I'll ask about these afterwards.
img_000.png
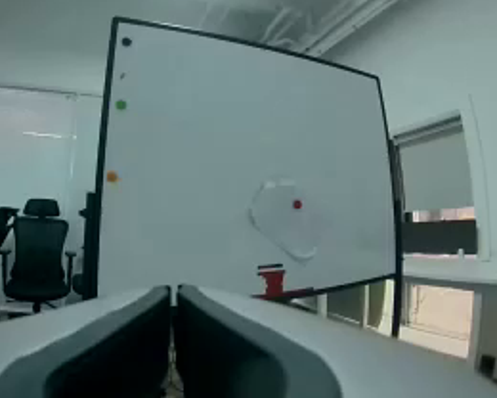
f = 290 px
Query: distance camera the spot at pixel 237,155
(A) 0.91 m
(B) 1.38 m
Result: (A)
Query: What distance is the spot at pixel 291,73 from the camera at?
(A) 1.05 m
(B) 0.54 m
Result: (A)
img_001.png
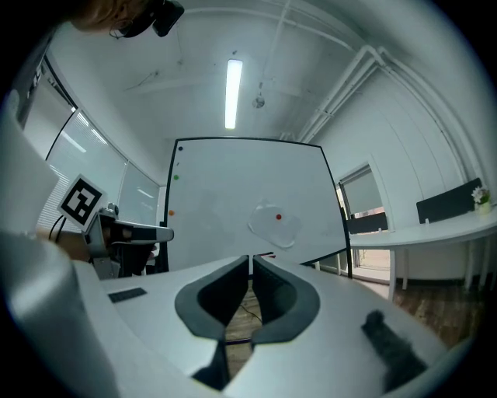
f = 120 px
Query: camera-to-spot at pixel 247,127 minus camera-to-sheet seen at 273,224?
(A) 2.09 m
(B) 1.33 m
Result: (A)
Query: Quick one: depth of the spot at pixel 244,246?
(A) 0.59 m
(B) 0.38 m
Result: (A)
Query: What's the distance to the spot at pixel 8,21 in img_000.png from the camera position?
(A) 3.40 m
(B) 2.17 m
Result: (B)
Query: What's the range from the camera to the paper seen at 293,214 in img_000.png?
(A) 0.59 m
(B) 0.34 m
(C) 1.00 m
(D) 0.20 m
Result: (C)
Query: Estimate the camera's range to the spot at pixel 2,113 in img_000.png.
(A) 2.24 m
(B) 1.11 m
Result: (A)
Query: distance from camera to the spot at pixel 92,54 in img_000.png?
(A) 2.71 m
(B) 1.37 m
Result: (A)
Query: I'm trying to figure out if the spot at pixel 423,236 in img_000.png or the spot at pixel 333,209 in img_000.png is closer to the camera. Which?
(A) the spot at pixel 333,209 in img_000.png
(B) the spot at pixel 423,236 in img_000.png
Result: (A)
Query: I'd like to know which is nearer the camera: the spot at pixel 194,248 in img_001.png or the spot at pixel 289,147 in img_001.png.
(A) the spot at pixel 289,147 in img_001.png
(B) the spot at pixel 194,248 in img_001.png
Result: (B)
